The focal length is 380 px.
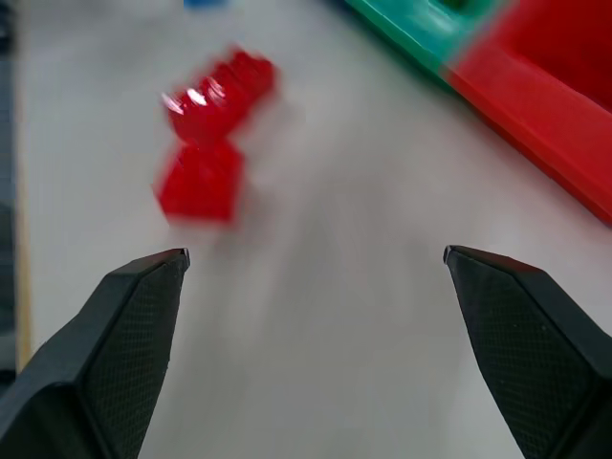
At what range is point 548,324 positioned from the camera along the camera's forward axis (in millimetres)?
63

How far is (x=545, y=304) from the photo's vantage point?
0.066 metres

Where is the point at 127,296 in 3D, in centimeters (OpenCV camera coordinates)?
(-3.1, 1.2, 6.8)

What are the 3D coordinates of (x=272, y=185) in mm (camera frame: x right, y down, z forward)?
(-14, -22, 190)

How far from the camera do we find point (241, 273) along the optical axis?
16.1 cm

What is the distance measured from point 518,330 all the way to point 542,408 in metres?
0.013

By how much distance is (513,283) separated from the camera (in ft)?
0.240

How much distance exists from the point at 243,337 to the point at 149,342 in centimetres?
7.1

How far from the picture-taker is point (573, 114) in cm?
16.4

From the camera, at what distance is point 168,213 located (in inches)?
6.33

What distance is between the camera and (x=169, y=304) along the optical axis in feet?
0.290

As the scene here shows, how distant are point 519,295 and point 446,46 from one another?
0.561 feet

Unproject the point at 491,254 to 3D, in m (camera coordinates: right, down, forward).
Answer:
(0.046, 0.006, 0.091)

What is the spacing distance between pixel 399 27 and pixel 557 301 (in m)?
0.196

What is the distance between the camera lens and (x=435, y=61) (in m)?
0.202

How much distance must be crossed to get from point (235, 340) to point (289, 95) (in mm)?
155

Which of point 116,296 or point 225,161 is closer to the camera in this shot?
point 116,296

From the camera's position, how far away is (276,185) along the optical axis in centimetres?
19.0

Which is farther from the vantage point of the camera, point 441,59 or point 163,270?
point 441,59

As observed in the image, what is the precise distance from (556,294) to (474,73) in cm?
15.5

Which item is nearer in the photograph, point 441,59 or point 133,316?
point 133,316
